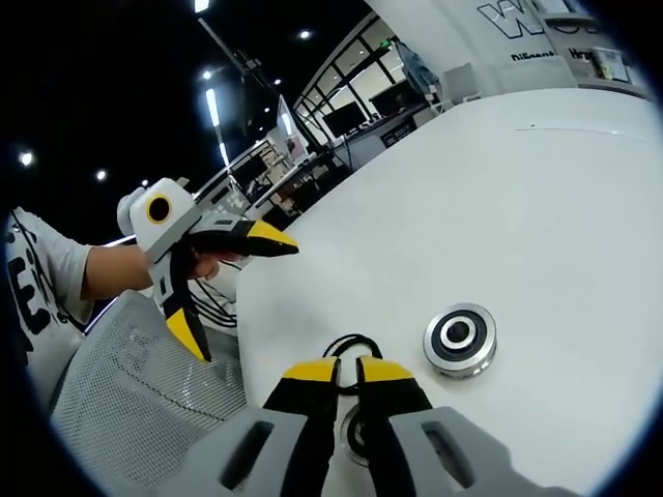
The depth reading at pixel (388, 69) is 245.1cm.
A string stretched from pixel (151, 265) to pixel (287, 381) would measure 21.1cm.
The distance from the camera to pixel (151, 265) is 17.2cm.
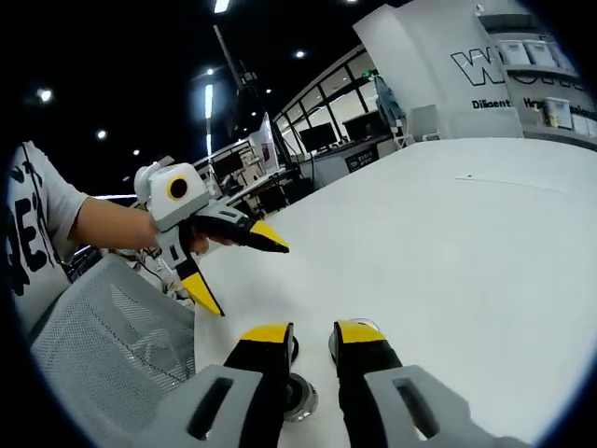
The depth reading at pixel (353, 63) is 254.2cm.
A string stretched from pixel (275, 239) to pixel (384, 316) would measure 13.5cm.
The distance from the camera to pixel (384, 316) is 15.8cm.
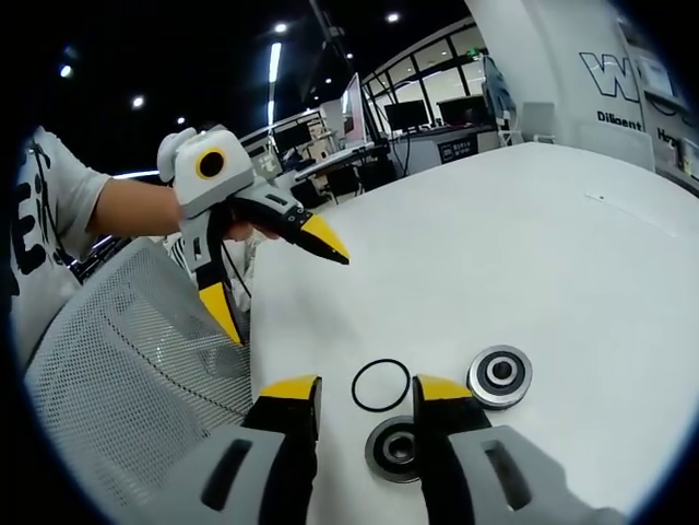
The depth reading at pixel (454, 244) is 26.8cm.
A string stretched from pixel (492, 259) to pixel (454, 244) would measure 5.7cm.
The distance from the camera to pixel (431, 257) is 26.2cm.
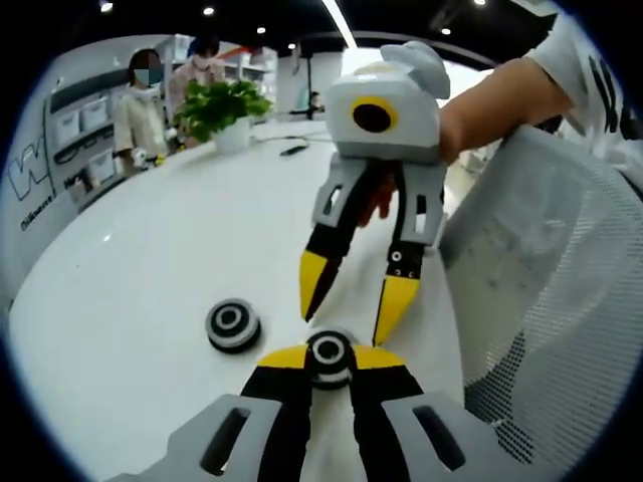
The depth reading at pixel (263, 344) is 14.1cm.
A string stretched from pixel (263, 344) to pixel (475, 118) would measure 29.8cm.
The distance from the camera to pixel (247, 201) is 32.7cm.
